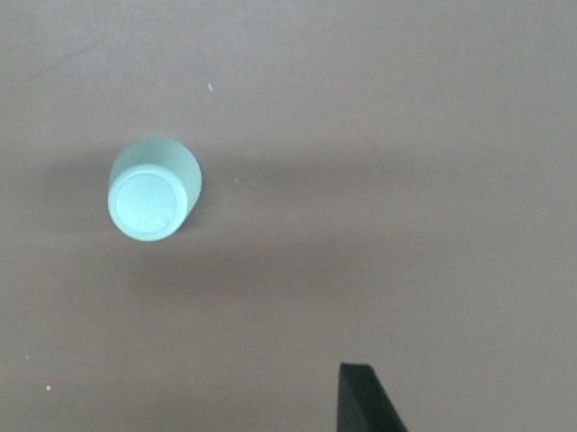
### The light blue cup: left or right of the hand?
Left

### Suppose you drive the end effector forward by 20 inches. Would you still come up short of the light blue cup?
No

